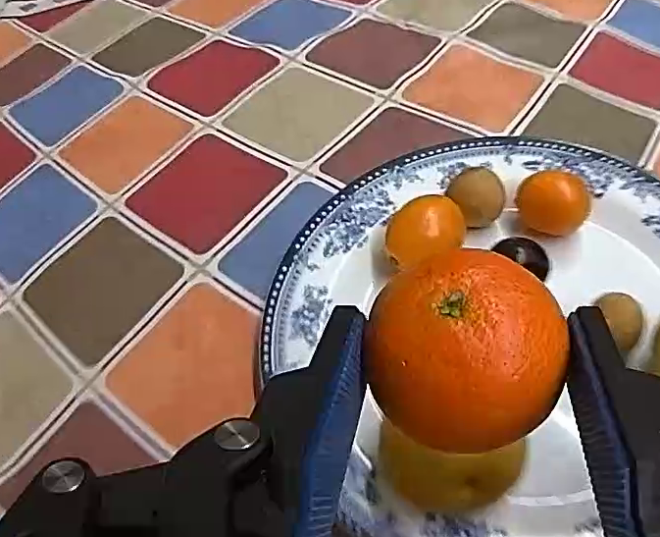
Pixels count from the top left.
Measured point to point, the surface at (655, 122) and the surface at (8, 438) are 38.0 centimeters apart.
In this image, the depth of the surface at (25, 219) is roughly 31.2 centimeters.
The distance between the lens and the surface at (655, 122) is 30.9 centimeters.
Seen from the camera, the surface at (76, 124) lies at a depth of 35.8 centimeters.
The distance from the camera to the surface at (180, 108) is 35.5 centimeters.
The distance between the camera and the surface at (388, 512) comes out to 19.4 centimeters.
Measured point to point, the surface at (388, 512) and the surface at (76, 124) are 29.8 centimeters apart.
